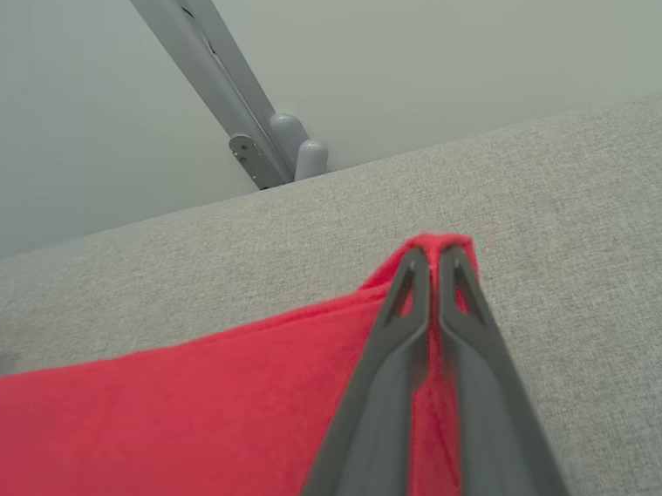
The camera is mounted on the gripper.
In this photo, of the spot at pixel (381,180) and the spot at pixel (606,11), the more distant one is the spot at pixel (606,11).
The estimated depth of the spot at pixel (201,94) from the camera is twenty-two inches.
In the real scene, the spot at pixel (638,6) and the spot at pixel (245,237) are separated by twenty inches, point to point.
